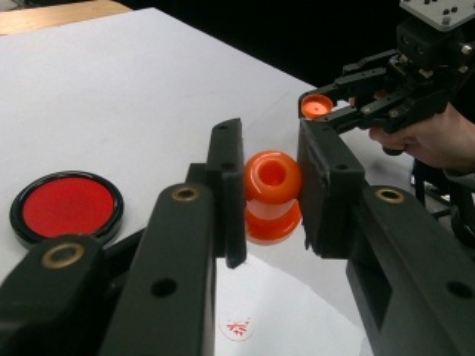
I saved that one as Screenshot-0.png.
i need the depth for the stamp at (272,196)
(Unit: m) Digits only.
0.097
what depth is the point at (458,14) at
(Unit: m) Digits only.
0.230
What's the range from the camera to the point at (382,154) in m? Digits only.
0.413
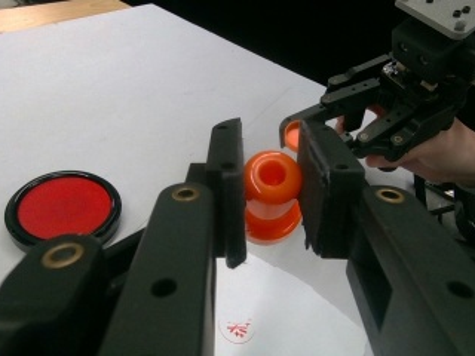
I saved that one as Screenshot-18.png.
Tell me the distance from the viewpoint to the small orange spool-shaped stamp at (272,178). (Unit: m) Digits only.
0.102
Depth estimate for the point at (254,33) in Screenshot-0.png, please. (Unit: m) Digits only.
0.738
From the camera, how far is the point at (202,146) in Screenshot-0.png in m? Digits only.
0.329
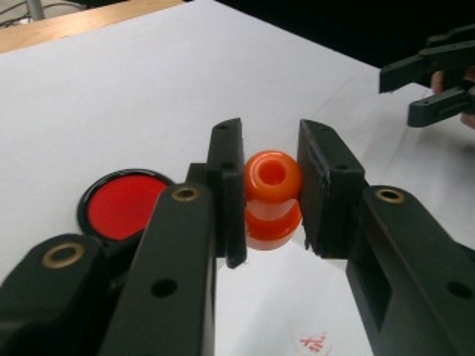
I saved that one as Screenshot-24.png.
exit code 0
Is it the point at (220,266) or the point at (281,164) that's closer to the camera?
point at (281,164)
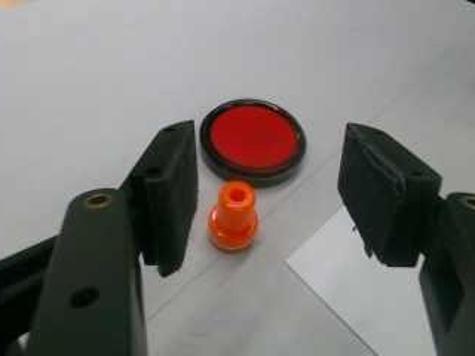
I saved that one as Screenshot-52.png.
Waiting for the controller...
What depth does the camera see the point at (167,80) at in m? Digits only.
0.249
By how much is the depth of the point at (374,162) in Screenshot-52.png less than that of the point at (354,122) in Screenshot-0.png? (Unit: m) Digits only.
0.179
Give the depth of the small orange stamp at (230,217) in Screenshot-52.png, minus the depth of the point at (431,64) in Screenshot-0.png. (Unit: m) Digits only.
-0.104
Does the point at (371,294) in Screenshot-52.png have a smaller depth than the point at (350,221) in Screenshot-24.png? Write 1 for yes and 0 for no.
0
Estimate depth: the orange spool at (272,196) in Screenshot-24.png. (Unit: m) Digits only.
0.098
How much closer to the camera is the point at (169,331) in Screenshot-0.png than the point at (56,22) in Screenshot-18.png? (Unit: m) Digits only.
0.384
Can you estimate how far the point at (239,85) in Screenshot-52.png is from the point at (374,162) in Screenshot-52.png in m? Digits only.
0.181
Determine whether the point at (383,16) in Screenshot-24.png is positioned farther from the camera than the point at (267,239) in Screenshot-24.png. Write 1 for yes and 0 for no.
1
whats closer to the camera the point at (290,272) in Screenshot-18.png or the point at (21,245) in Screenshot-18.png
point at (21,245) in Screenshot-18.png
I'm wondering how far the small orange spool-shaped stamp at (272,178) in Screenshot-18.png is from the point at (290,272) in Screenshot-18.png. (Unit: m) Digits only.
0.157
